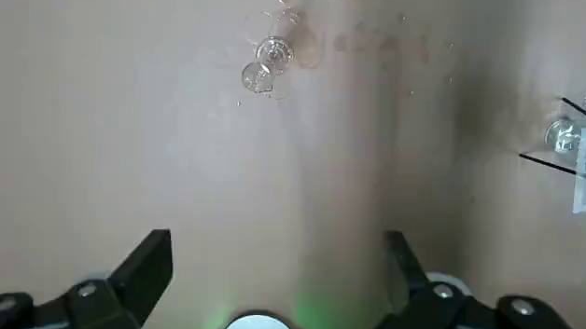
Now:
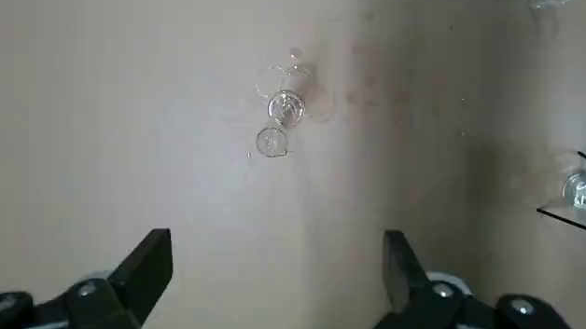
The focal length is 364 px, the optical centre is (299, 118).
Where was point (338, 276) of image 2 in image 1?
[326, 219]
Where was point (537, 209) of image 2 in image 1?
[520, 154]
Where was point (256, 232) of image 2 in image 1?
[246, 178]
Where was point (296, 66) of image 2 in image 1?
[284, 11]
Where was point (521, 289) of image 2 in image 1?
[500, 229]
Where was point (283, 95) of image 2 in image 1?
[271, 41]
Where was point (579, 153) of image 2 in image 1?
[563, 99]
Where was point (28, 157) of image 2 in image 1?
[15, 107]
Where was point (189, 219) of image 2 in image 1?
[181, 166]
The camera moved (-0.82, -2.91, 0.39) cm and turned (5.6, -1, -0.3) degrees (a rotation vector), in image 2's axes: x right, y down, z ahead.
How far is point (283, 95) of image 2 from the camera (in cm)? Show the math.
Match in image 1: (271, 41)
Lens distortion: small
Corrected for the turn = (271, 41) rotated by (-5.6, 1, 0.3) degrees = (278, 77)
Disparity in y = 77 - 95 = -18 px
Pixels from centre = 77 - 118 = -41 px
Depth = (focal length × move down - pixels from centre × move ahead) / disparity = (364 × (-2.91) - (-41) × 0.39) / (-18) = (-1059.24 - (-15.99)) / (-18) = -1043.25 / (-18) = 58.0 cm
